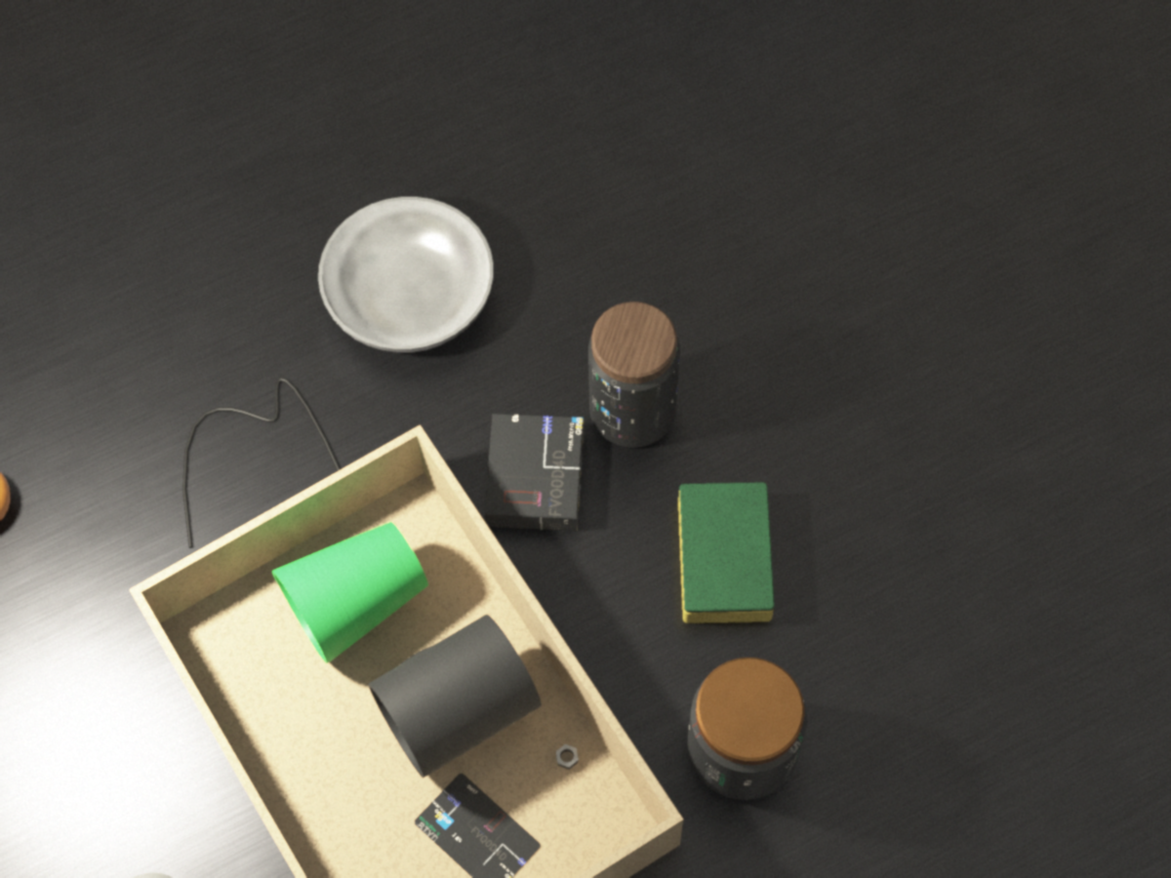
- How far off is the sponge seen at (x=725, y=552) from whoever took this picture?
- 1.65 m
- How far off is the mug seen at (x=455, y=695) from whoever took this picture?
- 1.54 m
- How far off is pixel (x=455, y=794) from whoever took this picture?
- 1.60 m
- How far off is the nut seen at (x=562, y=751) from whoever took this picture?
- 1.61 m
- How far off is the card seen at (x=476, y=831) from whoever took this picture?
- 1.59 m
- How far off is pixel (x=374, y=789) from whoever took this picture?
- 1.60 m
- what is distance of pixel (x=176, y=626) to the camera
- 1.66 m
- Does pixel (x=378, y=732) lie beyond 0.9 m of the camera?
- Yes
